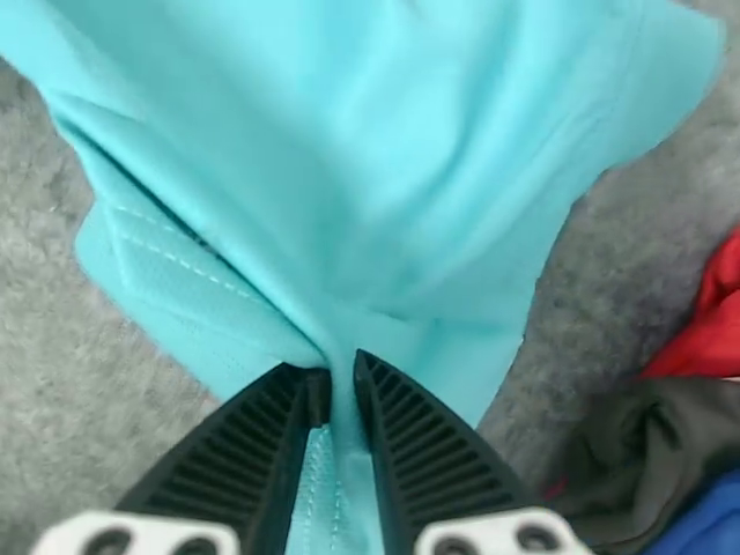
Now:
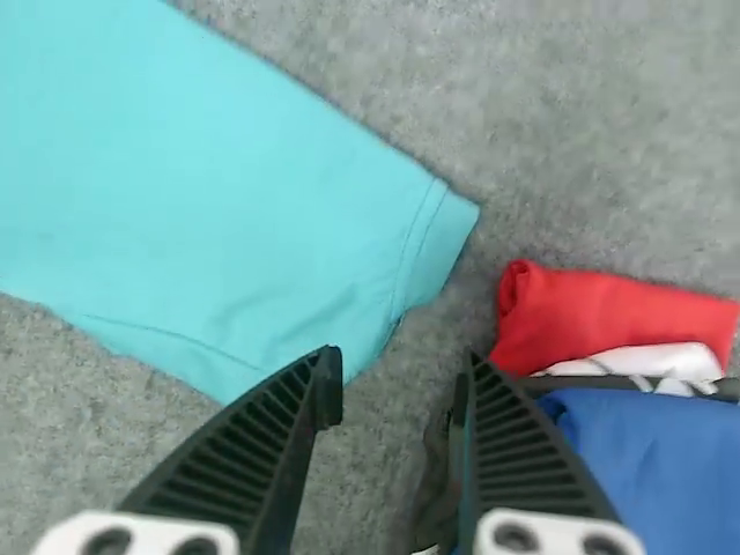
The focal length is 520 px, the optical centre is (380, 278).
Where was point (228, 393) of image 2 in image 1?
[336, 320]
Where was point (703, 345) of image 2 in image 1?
out of view
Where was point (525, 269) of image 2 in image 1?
out of view
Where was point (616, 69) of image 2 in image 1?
out of view
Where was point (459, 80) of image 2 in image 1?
out of view
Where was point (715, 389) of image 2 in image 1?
out of view
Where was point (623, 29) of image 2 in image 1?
out of view
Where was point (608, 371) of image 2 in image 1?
out of view
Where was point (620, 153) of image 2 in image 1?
out of view
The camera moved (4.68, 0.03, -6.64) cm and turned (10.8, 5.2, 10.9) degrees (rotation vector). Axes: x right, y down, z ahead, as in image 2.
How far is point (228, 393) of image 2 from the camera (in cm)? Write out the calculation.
In image 1: (336, 320)
Lens distortion: small
With the camera's turn undone = (336, 320) rotated by (-10.8, -5.2, -10.9) degrees = (304, 435)
Disparity in x = 304 - 228 = 76 px
Pixels from centre = 304 - 380 = -76 px
Depth = (focal length * move right - pixels from centre * move ahead) / disparity = (520 * 4.68 - (-76) * (-6.64)) / 76 = (2433.6 - 504.64) / 76 = 1928.96 / 76 = 25.4 cm
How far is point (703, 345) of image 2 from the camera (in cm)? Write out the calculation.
In image 1: out of view, so can't triangulate
Depth ≈ 28.6 cm
